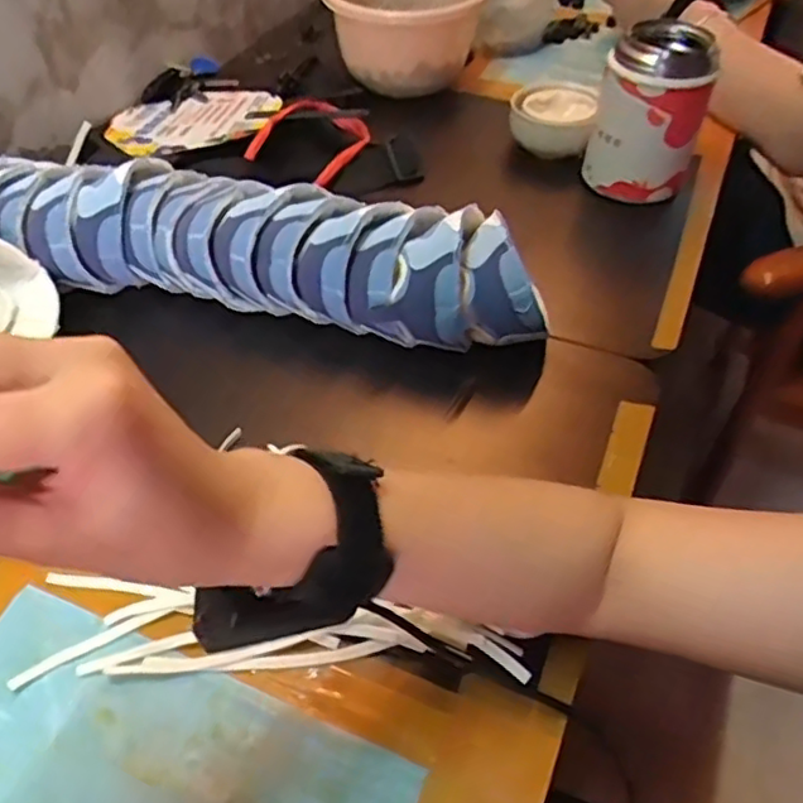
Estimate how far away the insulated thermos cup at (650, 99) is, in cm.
68.0
